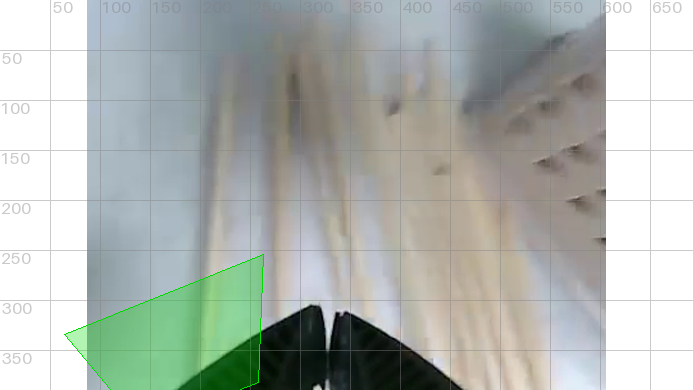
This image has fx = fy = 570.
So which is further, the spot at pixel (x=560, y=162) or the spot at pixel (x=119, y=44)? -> The spot at pixel (x=119, y=44) is the farther one.
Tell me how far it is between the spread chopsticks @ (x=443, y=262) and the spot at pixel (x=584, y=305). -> Around 5.6 centimeters, point to point.
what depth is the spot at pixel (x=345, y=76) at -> I'd say 21.1 centimeters.
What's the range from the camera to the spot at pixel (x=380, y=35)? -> Depth: 21.3 centimeters.
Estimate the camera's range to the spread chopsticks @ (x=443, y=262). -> Looks like 20.8 centimeters.
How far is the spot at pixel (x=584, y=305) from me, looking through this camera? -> Estimated at 21.3 centimeters.
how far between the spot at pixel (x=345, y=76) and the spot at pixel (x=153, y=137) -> It's about 7.1 centimeters.
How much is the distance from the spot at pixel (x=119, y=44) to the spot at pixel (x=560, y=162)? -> Estimated: 15.0 centimeters.
